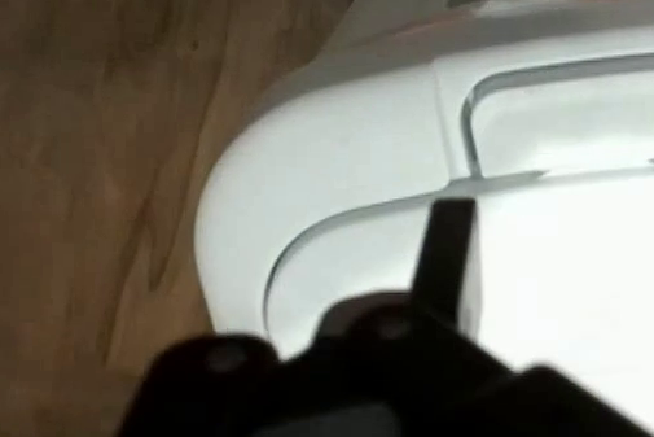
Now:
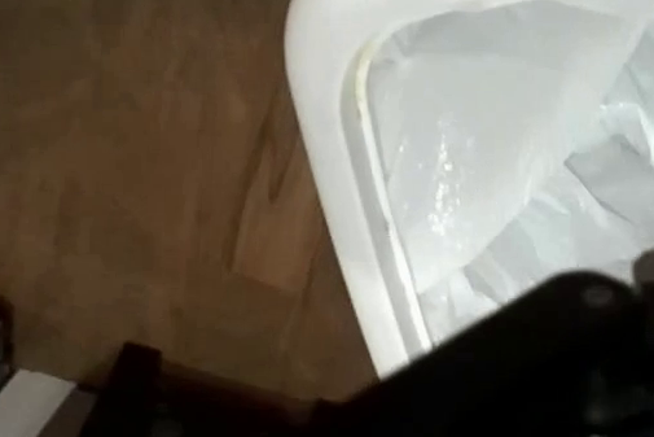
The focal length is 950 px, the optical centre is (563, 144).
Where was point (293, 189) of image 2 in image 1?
[176, 279]
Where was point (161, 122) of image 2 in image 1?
[23, 210]
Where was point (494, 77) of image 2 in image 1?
hidden
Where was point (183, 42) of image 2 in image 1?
[47, 124]
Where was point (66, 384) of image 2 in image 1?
out of view
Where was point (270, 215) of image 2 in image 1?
[150, 304]
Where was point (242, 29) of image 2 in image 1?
[116, 109]
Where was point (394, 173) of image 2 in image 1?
hidden
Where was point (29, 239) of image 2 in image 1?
out of view
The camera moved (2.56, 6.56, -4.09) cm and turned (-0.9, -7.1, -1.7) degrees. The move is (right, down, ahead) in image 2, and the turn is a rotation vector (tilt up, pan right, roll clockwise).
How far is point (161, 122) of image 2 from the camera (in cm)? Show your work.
Same point in image 1: (23, 210)
Lens distortion: small
Without the rotation = (23, 210) rotated by (0.9, 7.1, 1.7) degrees = (168, 178)
Shift in y = 178 - 122 = 56 px
Pixels from centre = 178 - 144 = 34 px
Depth = (focal length * move down - pixels from centre * move ahead) / shift = (950 * 6.56 - 34 * (-4.09)) / 56 = (6232 - (-139.06)) / 56 = 6371.06 / 56 = 113.8 cm
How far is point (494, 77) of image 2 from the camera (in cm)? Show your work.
Same point in image 1: hidden, so can't triangulate
Estimated depth: about 38.8 cm
